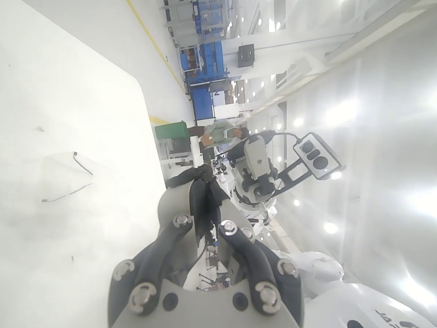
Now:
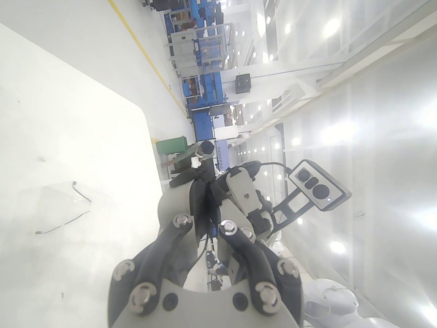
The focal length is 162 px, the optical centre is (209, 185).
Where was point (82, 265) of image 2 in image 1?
[89, 233]
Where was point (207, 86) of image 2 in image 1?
[207, 58]
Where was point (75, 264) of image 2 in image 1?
[81, 232]
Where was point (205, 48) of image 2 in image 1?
[205, 13]
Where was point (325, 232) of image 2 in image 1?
[320, 214]
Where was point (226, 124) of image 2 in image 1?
[226, 102]
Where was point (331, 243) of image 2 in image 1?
[325, 225]
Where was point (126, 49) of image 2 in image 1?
[117, 12]
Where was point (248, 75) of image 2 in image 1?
[251, 46]
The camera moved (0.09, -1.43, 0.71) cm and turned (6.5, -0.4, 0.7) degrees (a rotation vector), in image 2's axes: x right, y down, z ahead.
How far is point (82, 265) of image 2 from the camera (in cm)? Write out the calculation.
Same point in image 1: (89, 233)
Lens distortion: small
Corrected for the turn = (89, 233) rotated by (-6.5, 0.4, -0.7) degrees = (86, 255)
Disparity in y = 255 - 265 = -10 px
Pixels from centre = 255 - 185 = 70 px
Depth = (focal length × move down - pixels from centre × move ahead) / disparity = (162 × (-1.43) - 70 × 0.71) / (-10) = (-231.66 - 49.7) / (-10) = -281.36 / (-10) = 28.1 cm
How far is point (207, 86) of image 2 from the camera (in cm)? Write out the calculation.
Same point in image 1: (207, 58)
Lens distortion: small
Corrected for the turn = (207, 58) rotated by (-6.5, 0.4, -0.7) degrees = (207, 85)
Disparity in y = 85 - 86 = -1 px, too small to triangulate
Depth by eye ≈ 582.0 cm
